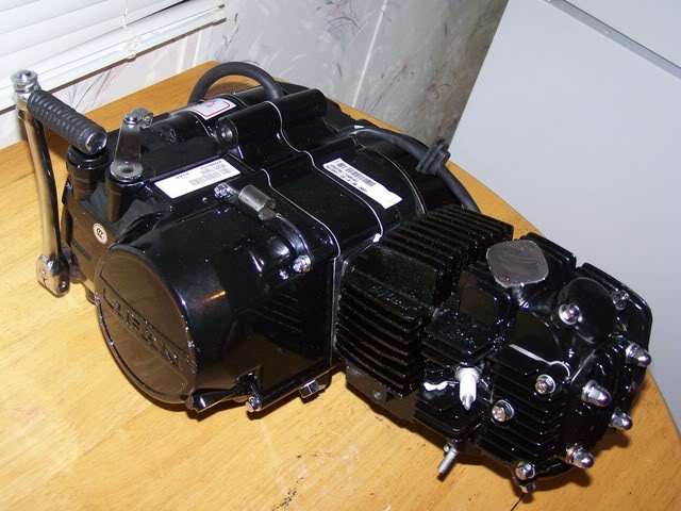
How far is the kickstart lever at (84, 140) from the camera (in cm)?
75.6
